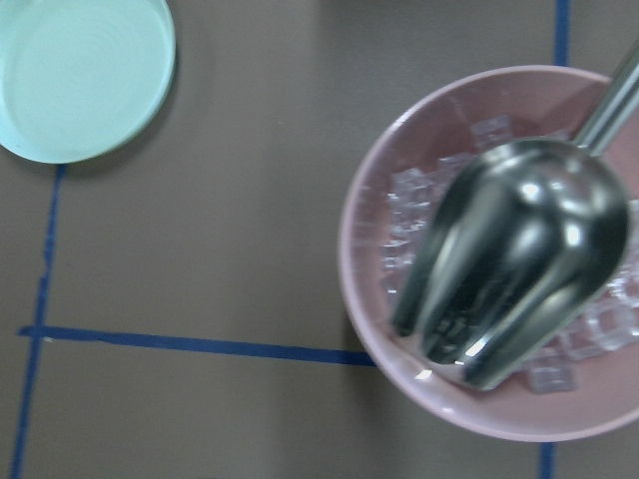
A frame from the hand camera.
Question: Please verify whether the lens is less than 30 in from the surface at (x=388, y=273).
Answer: Yep

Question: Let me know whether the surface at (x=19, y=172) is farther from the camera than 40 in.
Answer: Nope

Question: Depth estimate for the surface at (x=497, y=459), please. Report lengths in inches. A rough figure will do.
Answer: 13 in

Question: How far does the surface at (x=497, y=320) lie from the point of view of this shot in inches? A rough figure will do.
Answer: 10 in

